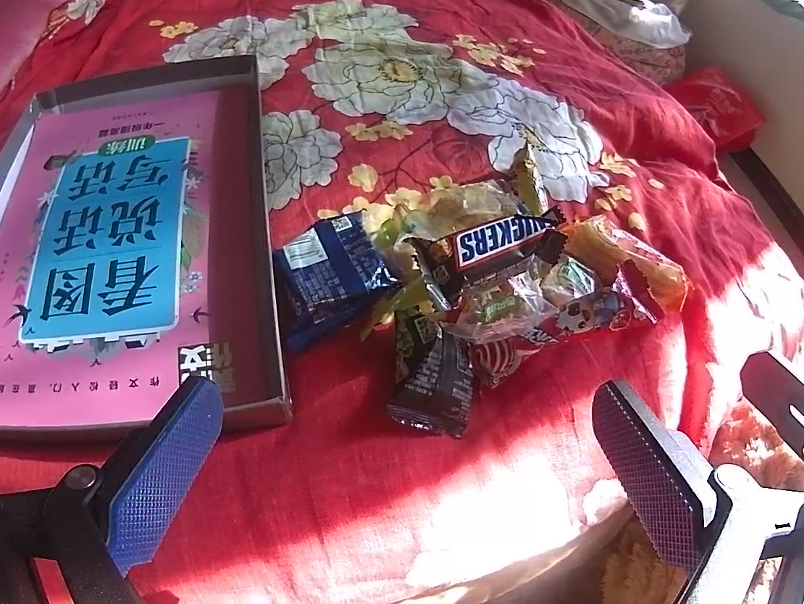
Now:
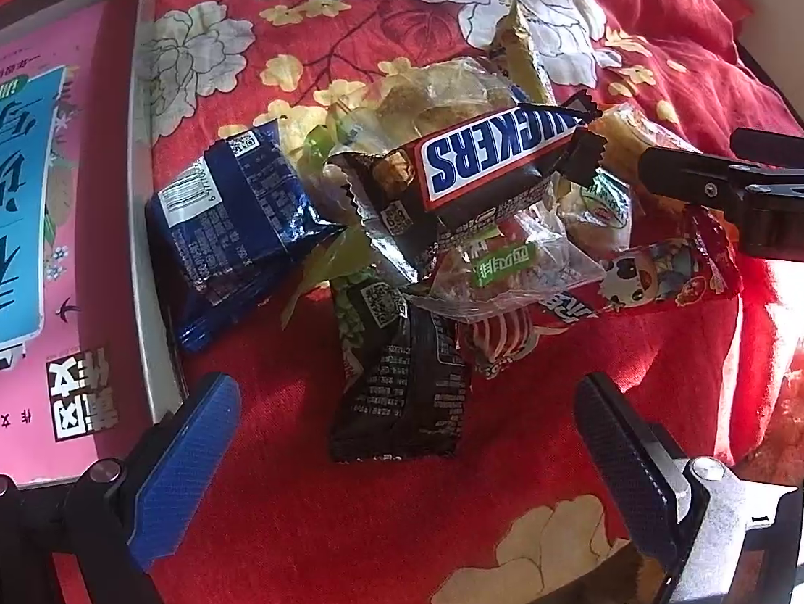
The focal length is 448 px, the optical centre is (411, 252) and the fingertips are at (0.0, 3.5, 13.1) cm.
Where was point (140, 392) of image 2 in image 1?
[262, 372]
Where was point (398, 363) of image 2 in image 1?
[433, 363]
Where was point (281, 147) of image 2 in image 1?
[365, 230]
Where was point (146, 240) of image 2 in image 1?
[273, 276]
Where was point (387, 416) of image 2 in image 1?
[425, 394]
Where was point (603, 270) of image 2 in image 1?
[559, 311]
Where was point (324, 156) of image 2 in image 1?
[394, 239]
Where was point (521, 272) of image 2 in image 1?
[512, 316]
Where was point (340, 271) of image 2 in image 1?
[402, 307]
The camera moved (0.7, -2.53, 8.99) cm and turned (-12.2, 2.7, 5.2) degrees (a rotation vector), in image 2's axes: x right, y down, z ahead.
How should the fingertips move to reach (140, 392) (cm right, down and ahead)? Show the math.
Same point in image 1: (262, 372)
Lens distortion: too large to triangulate
Depth by eye ≈ 13.0 cm
Right of the camera ≈ -9.4 cm
Down from the camera ≈ 4.9 cm
Offset = (right, down, depth) − fingertips = (-9.4, 4.9, 13.0) − (0.0, 3.5, 13.1) = (-9.4, 1.4, -0.1) cm
If I closed now, would that point be between the fingertips? no
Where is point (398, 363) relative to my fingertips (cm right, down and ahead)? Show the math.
Same point in image 1: (433, 363)
Lens distortion: small
Corrected for the turn = (433, 363) rotated by (12.2, -2.7, -5.2) degrees = (417, 264)
Shift in y = 264 − 363 = -99 px
Pixels from centre = 264 − 252 = 12 px
Depth = (focal length × move down − pixels from centre × move ahead) / shift = (448 × (-2.53) − 12 × 8.99) / (-99) = (-1133.44 − 107.88) / (-99) = -1241.32 / (-99) = 12.5 cm
Right of the camera = (x − centre x) × depth / focal length = (398 − 411) × 12.5 / 448 = -0.4 cm
Down from the camera = (y − centre y) × depth / focal length = (363 − 252) × 12.5 / 448 = 3.1 cm
Offset = (right, down, depth) − fingertips = (-0.4, 3.1, 12.5) − (0.0, 3.5, 13.1) = (-0.4, -0.4, -0.6) cm
If I closed now, would that point be between the fingertips? yes
